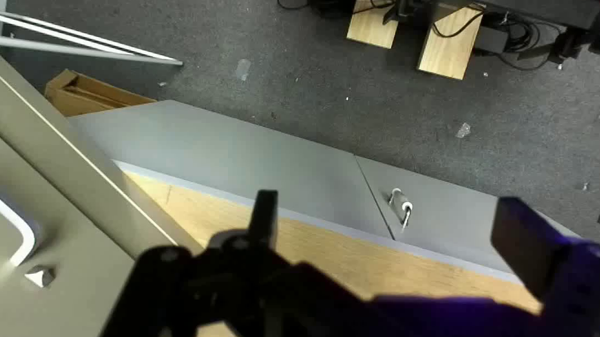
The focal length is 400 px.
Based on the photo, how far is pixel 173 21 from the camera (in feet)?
4.377

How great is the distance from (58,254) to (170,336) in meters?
0.358

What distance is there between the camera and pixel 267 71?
135.3 cm

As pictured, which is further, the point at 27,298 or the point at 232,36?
the point at 232,36

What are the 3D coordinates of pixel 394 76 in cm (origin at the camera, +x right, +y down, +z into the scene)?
(31.4, -30.5, 134.9)

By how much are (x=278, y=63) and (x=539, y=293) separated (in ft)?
4.229

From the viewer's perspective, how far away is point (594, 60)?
1334mm

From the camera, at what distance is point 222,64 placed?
1.353 metres

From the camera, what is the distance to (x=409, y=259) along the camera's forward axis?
532mm

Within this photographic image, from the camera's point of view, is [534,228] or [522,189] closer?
[534,228]

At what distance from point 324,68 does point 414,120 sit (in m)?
0.353

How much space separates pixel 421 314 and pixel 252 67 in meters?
1.324

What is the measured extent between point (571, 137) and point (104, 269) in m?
1.492

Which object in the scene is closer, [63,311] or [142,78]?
[63,311]

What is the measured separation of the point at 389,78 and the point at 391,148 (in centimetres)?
23.5

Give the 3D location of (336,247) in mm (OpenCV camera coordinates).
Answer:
(49, 104, 532)

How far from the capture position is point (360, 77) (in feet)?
4.433

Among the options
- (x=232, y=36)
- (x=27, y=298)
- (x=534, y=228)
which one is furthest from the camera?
(x=232, y=36)

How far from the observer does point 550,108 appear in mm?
1361

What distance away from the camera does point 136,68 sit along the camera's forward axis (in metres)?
1.367

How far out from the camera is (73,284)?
1.218 feet

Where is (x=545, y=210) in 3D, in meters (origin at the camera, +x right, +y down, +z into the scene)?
(0.858, 0.149, 1.415)

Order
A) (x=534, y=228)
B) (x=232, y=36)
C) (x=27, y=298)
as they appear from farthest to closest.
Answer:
(x=232, y=36)
(x=27, y=298)
(x=534, y=228)
